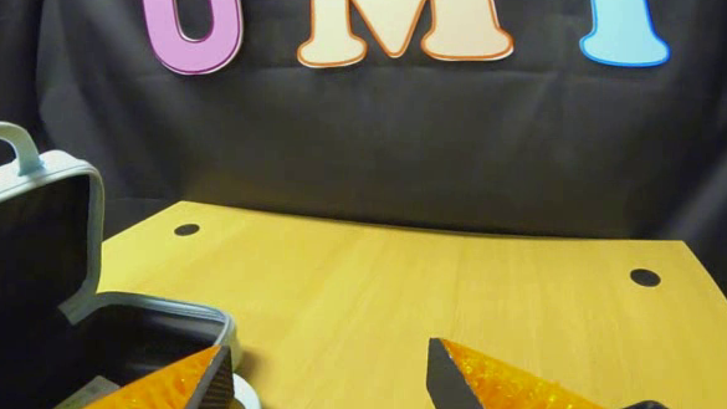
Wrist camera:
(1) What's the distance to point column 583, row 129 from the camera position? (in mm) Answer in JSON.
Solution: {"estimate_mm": 619}
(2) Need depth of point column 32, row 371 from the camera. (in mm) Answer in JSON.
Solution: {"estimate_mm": 292}
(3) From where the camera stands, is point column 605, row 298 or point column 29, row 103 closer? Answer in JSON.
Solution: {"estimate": "point column 605, row 298"}
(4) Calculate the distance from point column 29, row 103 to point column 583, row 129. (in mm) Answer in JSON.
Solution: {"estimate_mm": 1263}
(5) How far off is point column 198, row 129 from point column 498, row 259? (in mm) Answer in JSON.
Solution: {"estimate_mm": 647}
